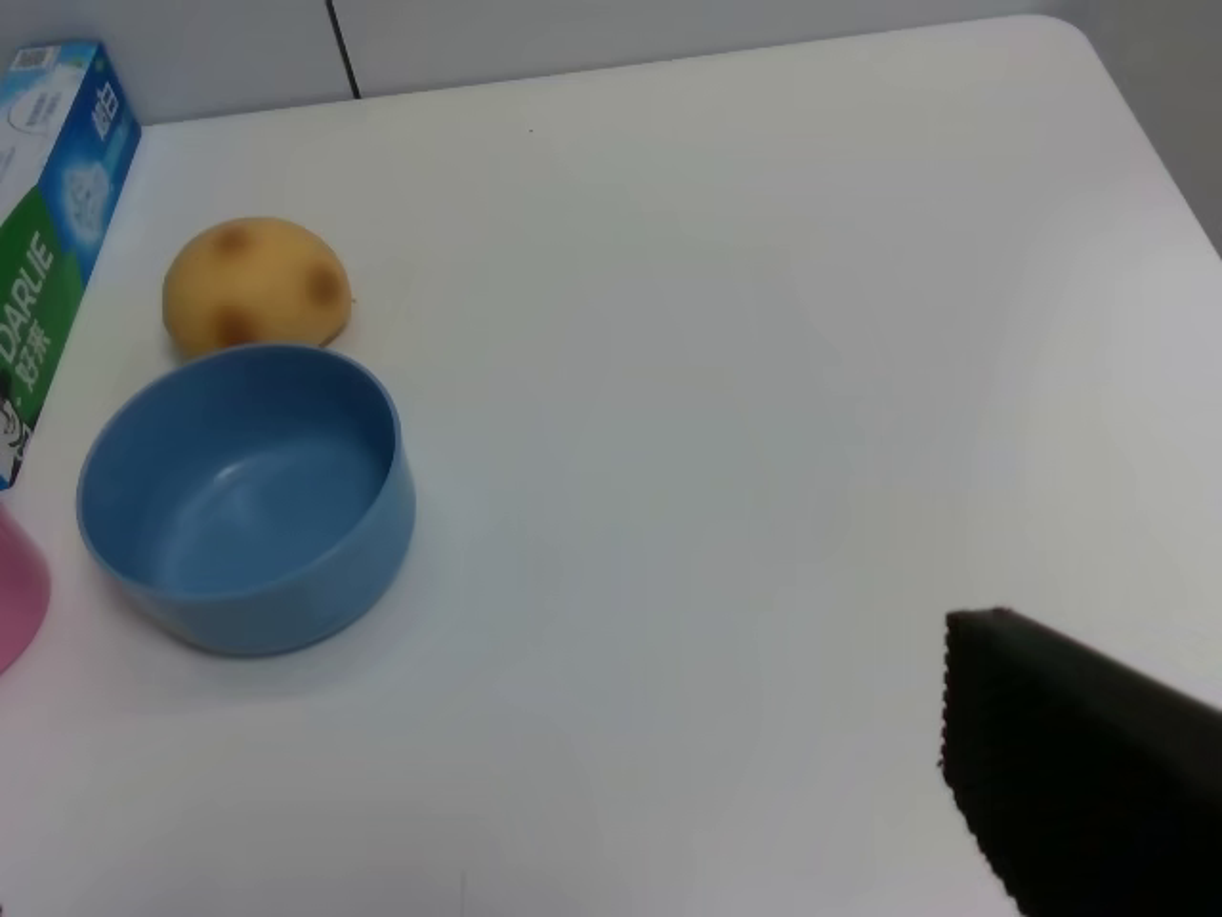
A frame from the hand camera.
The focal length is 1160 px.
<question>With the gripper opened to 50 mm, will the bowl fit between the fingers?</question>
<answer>No.</answer>
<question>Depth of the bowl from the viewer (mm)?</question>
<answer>456</answer>
